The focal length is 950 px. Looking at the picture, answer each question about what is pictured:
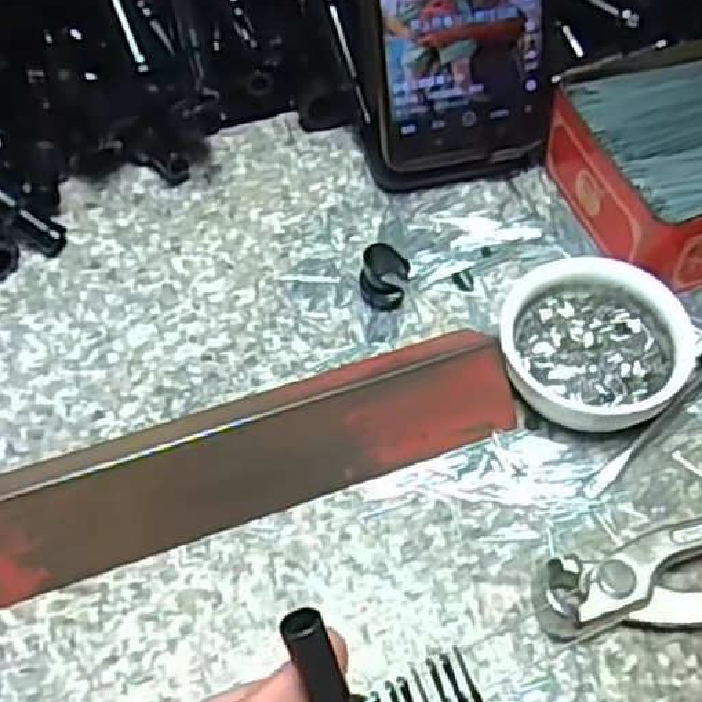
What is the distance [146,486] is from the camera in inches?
13.11

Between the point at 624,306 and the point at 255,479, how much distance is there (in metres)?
0.164

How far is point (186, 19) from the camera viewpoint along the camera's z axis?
0.445 metres

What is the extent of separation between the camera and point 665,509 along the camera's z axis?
0.343 metres

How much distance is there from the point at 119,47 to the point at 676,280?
10.64 inches

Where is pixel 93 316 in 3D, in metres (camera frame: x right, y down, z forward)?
(-0.106, -0.014, 0.399)

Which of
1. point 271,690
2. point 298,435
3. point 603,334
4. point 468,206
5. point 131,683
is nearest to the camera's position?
point 271,690

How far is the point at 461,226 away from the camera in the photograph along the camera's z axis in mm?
425

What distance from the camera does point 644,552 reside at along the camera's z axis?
319 millimetres

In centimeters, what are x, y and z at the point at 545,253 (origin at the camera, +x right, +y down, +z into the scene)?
(8.6, -4.3, 41.4)

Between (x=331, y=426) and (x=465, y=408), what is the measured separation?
5.2 cm

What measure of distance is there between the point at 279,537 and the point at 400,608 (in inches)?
1.96

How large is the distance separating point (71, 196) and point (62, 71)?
0.060 meters

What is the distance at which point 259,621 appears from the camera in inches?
12.66

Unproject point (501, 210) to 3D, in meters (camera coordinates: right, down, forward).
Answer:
(0.069, -0.065, 0.432)

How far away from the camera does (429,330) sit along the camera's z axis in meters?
0.393

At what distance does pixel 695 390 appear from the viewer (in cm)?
37.0

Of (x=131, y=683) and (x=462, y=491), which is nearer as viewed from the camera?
(x=131, y=683)

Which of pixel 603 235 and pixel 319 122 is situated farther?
pixel 319 122

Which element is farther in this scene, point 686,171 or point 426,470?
point 686,171

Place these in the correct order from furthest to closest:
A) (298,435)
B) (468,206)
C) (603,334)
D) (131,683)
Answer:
(468,206) → (603,334) → (298,435) → (131,683)

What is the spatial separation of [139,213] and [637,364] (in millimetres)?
228

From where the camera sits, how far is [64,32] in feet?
1.498
